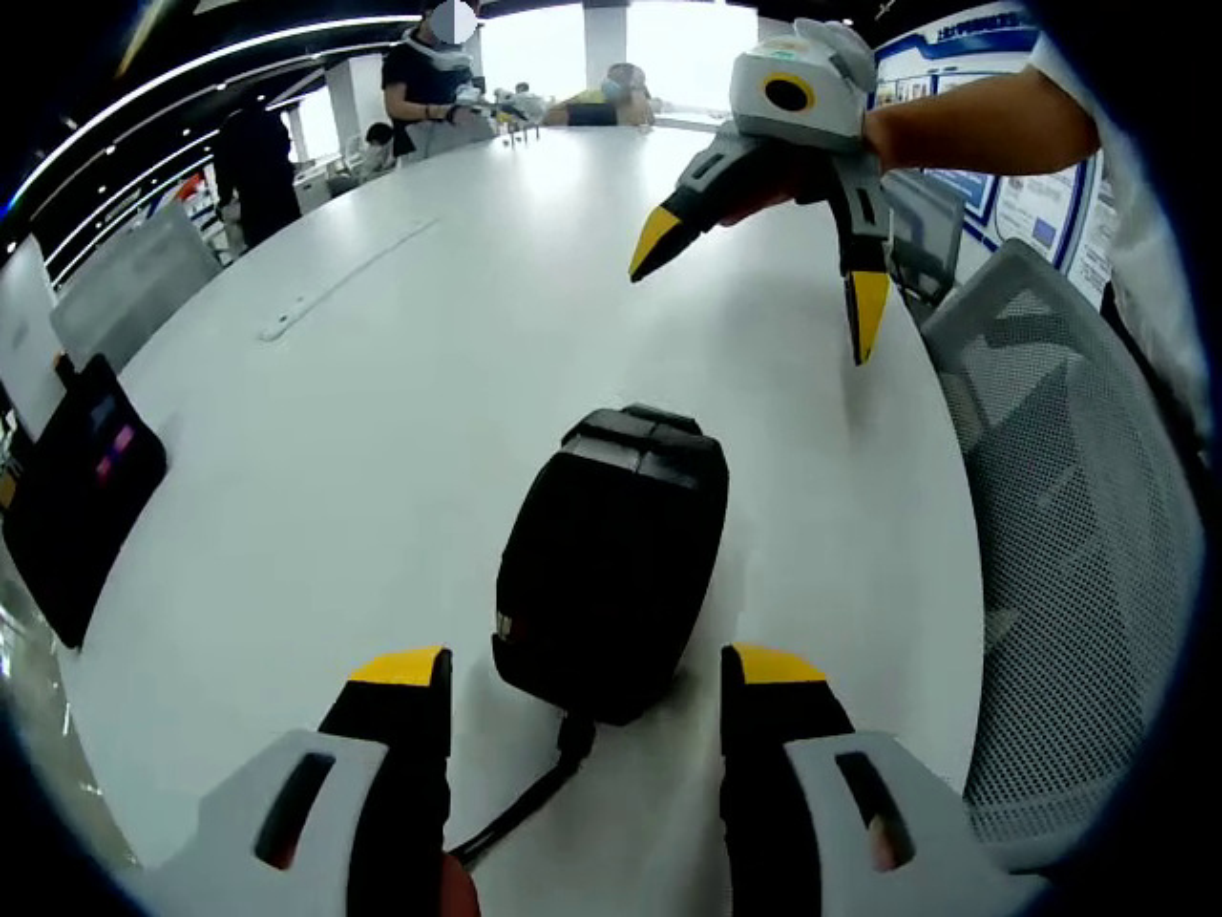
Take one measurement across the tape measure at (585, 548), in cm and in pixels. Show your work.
Real size ≈ 4.3 cm
Edge pixels: (514, 522), (705, 594)
Size in pixels = √((705 − 514)² + (594 − 522)²) = 204 px
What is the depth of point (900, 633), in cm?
14.1
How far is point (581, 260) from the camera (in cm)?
34.1
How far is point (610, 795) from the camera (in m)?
0.109
